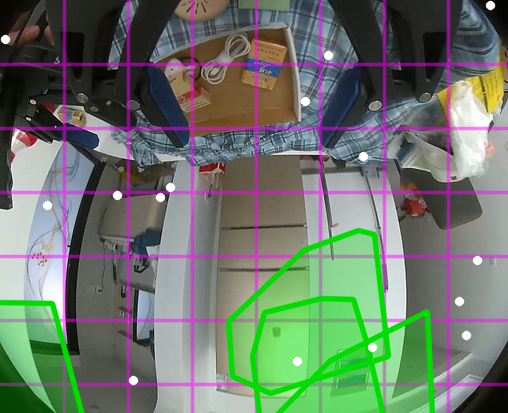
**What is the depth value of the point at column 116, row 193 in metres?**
~1.88 m

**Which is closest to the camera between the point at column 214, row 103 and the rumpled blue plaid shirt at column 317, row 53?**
the rumpled blue plaid shirt at column 317, row 53

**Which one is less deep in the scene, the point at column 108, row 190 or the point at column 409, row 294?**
the point at column 108, row 190

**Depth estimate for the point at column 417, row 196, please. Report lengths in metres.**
~1.93 m

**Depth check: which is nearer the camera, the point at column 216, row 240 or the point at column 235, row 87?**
the point at column 235, row 87

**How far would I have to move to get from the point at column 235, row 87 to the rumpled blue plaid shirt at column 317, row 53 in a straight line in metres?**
~0.16 m

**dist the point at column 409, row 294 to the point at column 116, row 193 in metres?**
~4.63 m

